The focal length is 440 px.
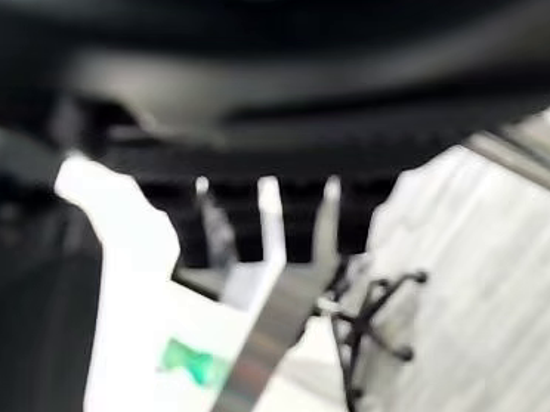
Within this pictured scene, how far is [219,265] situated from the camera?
0.500ft

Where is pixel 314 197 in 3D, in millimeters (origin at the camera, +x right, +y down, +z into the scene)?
(10, -2, 115)

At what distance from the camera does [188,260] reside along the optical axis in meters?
0.14

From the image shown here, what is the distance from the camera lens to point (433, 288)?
1448 millimetres

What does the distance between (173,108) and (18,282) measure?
0.146 feet

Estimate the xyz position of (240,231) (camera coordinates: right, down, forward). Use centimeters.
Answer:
(-1.1, 0.8, 13.6)

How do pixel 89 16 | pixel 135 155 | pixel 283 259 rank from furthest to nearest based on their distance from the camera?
pixel 283 259, pixel 135 155, pixel 89 16

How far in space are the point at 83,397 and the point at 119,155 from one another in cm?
6.1

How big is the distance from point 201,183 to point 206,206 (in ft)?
0.04

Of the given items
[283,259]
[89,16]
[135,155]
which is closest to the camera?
[89,16]

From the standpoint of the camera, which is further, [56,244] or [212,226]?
[212,226]

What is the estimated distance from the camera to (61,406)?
96mm

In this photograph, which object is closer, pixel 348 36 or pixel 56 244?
pixel 348 36

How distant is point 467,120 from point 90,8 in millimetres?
44

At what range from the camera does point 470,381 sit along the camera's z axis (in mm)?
1314

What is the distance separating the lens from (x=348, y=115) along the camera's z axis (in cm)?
5.7

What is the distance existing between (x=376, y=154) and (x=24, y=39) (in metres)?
0.05

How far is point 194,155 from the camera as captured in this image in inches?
3.05

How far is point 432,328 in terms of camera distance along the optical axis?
1.43m

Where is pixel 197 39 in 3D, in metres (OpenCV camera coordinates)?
(-0.008, -0.017, 0.048)

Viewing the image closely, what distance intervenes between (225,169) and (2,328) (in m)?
0.05

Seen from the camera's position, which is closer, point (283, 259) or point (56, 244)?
point (56, 244)

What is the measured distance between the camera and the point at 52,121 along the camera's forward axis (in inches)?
2.84
